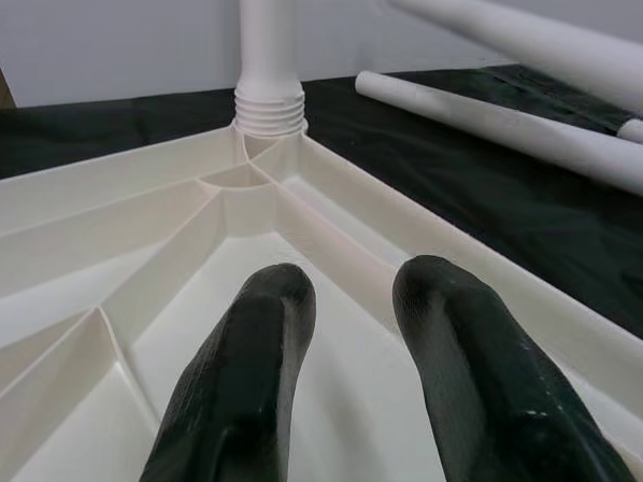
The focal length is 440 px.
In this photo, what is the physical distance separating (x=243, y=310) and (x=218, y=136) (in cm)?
24.4

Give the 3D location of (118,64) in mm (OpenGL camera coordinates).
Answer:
(-183, 160, -393)

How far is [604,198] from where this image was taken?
31.9cm

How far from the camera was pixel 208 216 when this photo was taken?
23.7 cm

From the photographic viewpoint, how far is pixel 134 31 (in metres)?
0.387

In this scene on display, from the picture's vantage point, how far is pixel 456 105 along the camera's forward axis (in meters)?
0.384

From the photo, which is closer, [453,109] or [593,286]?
[593,286]

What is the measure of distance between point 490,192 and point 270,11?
192 mm

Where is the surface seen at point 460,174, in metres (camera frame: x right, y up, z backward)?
(0.107, 0.050, -0.337)

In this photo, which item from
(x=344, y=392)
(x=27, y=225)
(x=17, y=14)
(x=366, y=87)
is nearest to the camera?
(x=344, y=392)

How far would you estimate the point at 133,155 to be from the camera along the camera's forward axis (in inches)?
10.33

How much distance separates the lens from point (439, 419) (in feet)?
0.253

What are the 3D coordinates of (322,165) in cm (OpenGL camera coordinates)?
(0.0, 4.9, -28.6)

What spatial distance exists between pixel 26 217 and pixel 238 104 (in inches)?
5.70

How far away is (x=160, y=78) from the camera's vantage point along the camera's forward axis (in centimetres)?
41.3

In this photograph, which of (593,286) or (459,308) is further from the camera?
(593,286)

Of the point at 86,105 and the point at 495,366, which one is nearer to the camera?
the point at 495,366

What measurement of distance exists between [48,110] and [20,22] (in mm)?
68

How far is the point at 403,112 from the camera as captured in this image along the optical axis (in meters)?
0.435

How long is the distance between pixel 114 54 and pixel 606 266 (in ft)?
1.365

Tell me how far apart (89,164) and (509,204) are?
10.61 inches

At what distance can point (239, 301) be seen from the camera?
0.254 feet

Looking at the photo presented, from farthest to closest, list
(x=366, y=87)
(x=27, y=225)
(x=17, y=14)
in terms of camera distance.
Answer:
(x=366, y=87) → (x=17, y=14) → (x=27, y=225)
